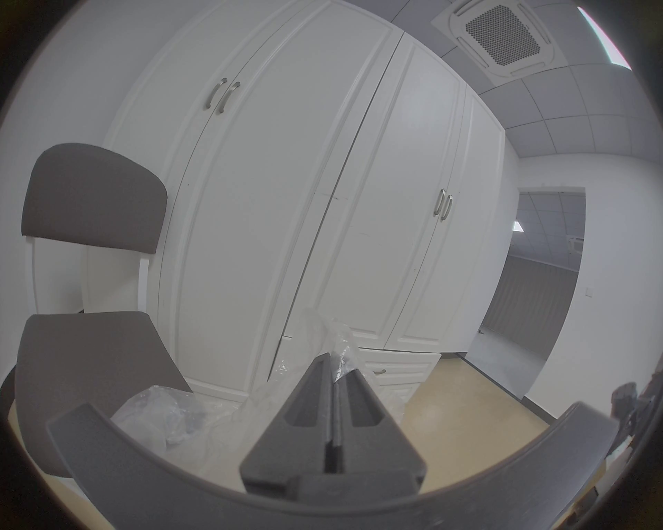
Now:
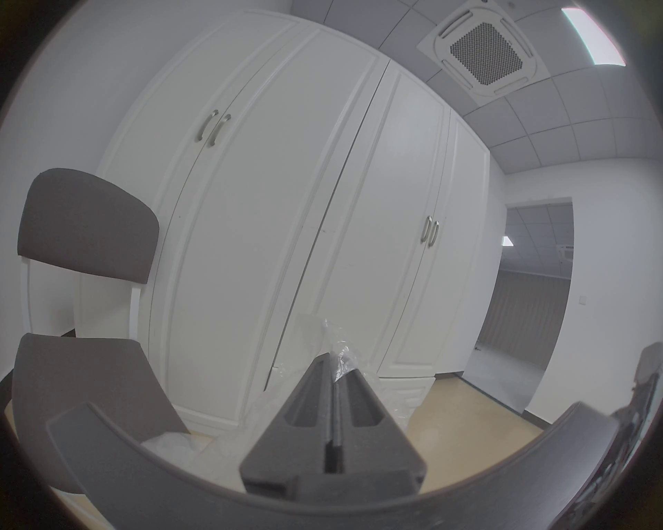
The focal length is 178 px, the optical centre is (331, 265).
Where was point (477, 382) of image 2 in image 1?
[479, 365]
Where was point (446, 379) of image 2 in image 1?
[449, 359]
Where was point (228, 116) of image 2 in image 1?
[237, 84]
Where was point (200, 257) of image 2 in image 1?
[210, 225]
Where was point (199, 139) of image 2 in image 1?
[207, 107]
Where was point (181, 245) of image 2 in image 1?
[191, 214]
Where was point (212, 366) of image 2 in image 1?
[222, 336]
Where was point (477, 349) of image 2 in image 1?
[480, 332]
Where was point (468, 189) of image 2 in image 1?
[482, 165]
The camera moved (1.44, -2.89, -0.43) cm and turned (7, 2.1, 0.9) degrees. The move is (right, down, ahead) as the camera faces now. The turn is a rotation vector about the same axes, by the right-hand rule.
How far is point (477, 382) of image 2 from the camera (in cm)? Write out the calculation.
In image 1: (479, 365)
Lens distortion: too large to triangulate
Depth ~ 165.1 cm
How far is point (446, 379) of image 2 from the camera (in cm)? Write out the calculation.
In image 1: (449, 359)
Lens distortion: too large to triangulate
Depth ~ 167.6 cm
